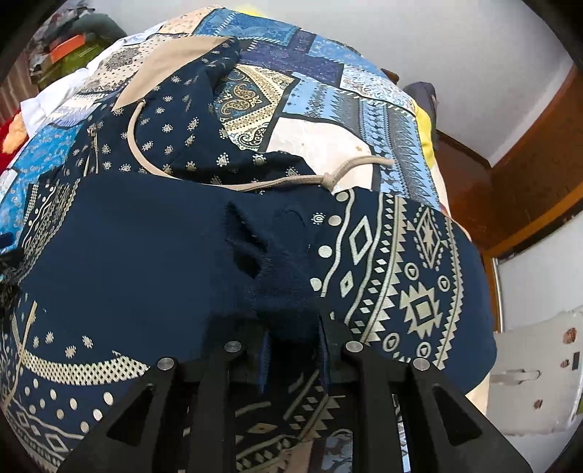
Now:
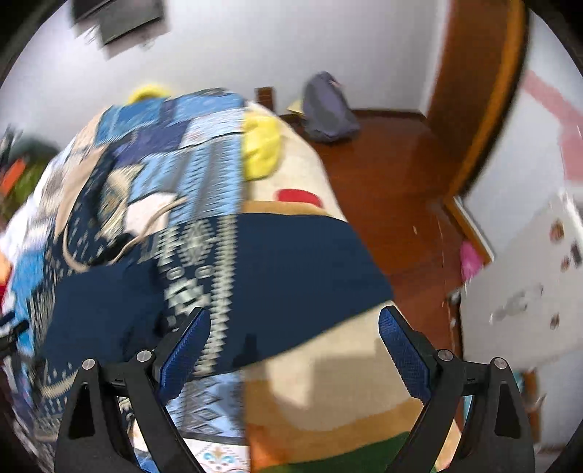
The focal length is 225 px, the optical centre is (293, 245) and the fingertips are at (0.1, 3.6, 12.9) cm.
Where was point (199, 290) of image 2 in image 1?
[436, 307]
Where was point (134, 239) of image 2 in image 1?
[315, 176]
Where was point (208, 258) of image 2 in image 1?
[442, 266]
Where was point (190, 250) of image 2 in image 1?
[427, 246]
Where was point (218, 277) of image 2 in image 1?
[452, 294]
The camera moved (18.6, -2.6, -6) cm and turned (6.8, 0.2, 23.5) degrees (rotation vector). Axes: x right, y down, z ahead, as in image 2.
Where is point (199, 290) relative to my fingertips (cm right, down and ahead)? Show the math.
Match in image 1: (436, 307)
Lens distortion: too large to triangulate
Depth ≈ 17.9 cm
Right of the camera ≈ -8.1 cm
Down from the camera ≈ 3.9 cm
Offset = (right, down, depth) − fingertips = (-8.1, 3.9, 17.9) − (0.1, 3.6, 12.9) = (-8.2, 0.3, 5.0) cm
Would the fingertips close on that exact spot? no
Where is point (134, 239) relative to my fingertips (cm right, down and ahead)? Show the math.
Match in image 1: (315, 176)
Lens distortion: too large to triangulate
Depth ≈ 21.6 cm
Right of the camera ≈ -18.8 cm
Down from the camera ≈ -0.7 cm
Offset = (right, down, depth) − fingertips = (-18.8, -0.7, 21.6) − (0.1, 3.6, 12.9) = (-18.9, -4.3, 8.7) cm
Would the fingertips close on that exact spot? no
